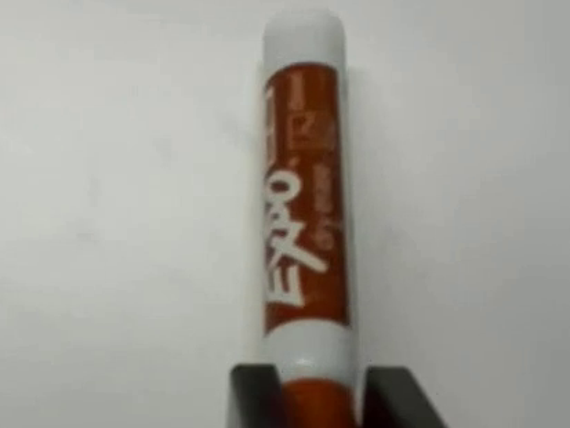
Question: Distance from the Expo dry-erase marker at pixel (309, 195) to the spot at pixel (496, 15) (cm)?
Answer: 8.6 centimetres

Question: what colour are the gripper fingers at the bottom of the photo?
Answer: dark grey or black

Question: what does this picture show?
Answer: an expo dry erase marker lies on a plain white surface, with its capped end between the two dark fingers of a gripper.

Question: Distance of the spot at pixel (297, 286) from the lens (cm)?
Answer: 18.5 centimetres

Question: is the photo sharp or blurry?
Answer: it's a bit soft and blurry, especially the small print.

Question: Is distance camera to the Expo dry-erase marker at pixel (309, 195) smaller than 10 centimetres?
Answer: No

